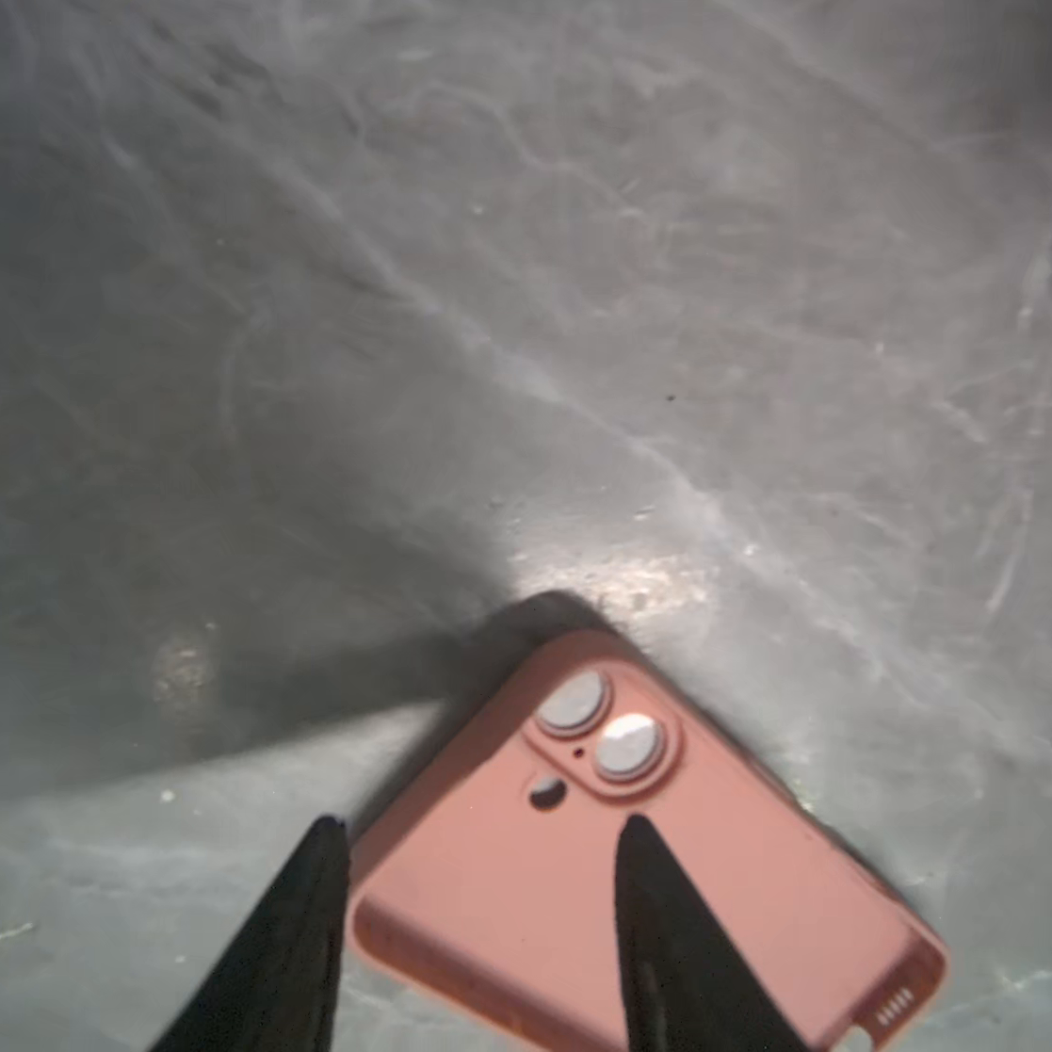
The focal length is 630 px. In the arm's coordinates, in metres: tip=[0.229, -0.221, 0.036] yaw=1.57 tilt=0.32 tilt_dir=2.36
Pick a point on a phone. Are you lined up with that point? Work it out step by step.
Phone: pixel (480, 904)
Going straight down, the gripper lands at: (452, 761)
Offset right in the image ≈ 0.007 m
Offset up in the image ≈ -0.037 m
Image right, in the arm's axes = (cos(yaw), sin(yaw)) = (cos(1.57), sin(1.57)) = (0.001, 1.000)
Image up, in the arm's axes = (-sin(yaw), cos(yaw)) = (-1.000, 0.001)
Move = offset right × image right + offset up × image up = 0.007 × (0.001, 1.000) + (-0.037) × (-1.000, 0.001) = (0.037, 0.007) m
New position = tip + move = (0.229, -0.221) + (0.037, 0.007) = (0.266, -0.214) m
Distance to move = √(0.037² + 0.007²) = 0.038 m
Lined up (within 0.02 m)? 0.038 ≥ 0.02, so no
